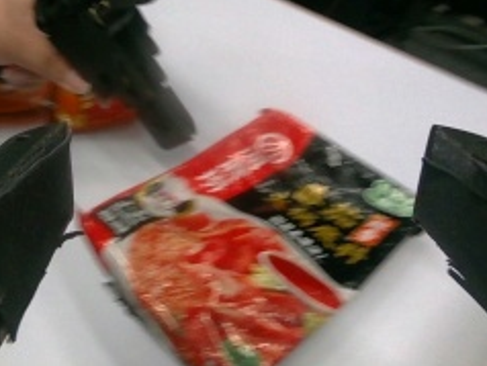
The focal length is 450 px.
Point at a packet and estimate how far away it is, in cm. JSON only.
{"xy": [240, 246], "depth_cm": 26.7}
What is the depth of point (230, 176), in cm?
31.8
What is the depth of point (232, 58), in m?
0.495
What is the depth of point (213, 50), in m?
0.507
